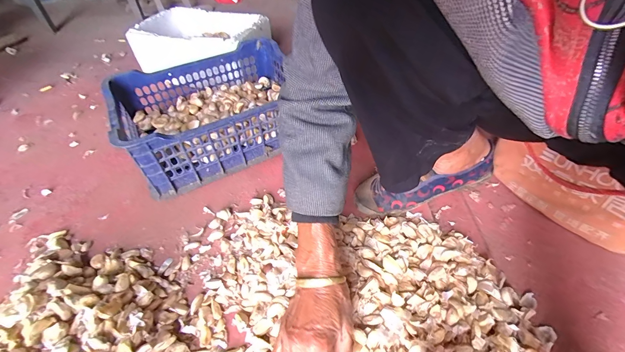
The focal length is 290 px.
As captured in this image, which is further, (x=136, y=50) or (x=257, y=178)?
(x=136, y=50)

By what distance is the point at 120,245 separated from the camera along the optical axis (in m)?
0.486

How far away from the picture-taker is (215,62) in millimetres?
695

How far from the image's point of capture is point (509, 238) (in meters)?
0.472

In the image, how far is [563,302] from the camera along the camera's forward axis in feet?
1.318

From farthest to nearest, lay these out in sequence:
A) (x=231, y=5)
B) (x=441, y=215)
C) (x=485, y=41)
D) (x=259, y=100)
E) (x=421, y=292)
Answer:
(x=231, y=5)
(x=259, y=100)
(x=441, y=215)
(x=421, y=292)
(x=485, y=41)

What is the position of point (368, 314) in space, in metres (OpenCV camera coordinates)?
(0.073, 0.183, 0.382)

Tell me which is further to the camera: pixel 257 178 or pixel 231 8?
pixel 231 8

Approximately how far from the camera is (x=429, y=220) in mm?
497

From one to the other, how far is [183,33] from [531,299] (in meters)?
1.067

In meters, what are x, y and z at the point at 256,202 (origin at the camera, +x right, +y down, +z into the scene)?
(-0.103, 0.049, 0.534)

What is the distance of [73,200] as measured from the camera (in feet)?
1.815

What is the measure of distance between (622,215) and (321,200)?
44.0 centimetres

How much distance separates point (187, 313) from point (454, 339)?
352 mm

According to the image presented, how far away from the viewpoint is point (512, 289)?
0.403 metres

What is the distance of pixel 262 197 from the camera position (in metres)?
0.555

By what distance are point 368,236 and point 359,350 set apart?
162 mm

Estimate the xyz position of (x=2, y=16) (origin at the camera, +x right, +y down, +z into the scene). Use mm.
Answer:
(-1143, -586, 1069)

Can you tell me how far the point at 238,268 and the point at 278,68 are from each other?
0.487 metres

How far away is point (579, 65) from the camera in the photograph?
16.7 cm

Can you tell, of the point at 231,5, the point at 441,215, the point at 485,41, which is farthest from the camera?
the point at 231,5

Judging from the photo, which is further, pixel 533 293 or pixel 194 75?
pixel 194 75
